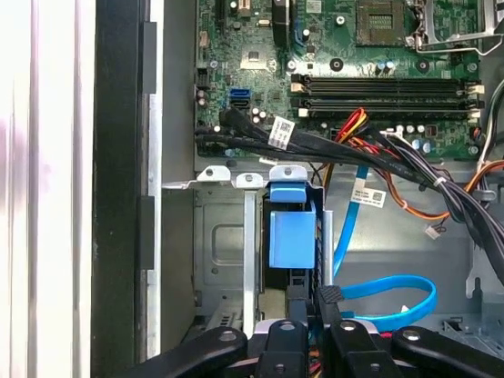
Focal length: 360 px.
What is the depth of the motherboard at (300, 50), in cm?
30.4
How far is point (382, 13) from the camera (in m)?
0.312
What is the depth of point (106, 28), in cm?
15.0
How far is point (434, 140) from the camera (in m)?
0.310
